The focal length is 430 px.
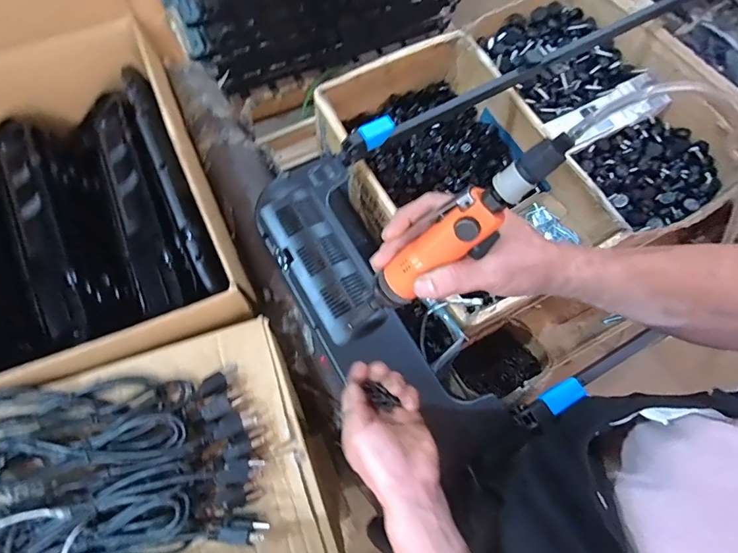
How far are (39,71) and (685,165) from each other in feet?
3.993

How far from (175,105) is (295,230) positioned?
0.360 metres

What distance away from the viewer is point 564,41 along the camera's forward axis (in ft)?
3.354

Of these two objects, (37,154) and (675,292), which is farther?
(37,154)

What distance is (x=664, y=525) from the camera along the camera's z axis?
0.287 meters

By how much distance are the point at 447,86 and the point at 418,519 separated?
0.866 meters

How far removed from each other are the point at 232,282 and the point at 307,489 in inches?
10.84

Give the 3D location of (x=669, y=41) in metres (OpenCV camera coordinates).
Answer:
(0.596, -0.469, 0.894)

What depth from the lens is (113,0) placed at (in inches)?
26.06

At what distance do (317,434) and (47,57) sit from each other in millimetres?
768

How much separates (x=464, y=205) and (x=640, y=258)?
16.9cm

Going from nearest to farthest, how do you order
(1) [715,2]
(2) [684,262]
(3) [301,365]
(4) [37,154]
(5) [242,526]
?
(2) [684,262]
(5) [242,526]
(3) [301,365]
(4) [37,154]
(1) [715,2]

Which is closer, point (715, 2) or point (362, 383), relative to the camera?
point (362, 383)

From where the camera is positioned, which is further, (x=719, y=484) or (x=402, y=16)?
(x=402, y=16)

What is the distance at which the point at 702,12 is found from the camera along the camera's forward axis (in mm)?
922

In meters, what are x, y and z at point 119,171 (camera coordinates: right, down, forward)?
(-0.445, -0.187, 0.741)

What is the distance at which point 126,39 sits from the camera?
0.716 m

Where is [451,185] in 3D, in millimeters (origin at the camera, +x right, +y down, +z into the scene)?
(161, -182, 872)

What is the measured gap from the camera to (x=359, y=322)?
1.967 ft

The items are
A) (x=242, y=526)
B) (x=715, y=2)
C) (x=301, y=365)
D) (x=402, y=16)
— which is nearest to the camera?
(x=242, y=526)

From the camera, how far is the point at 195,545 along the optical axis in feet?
1.638

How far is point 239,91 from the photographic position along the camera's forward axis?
1.711 meters

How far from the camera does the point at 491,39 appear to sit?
3.180 feet
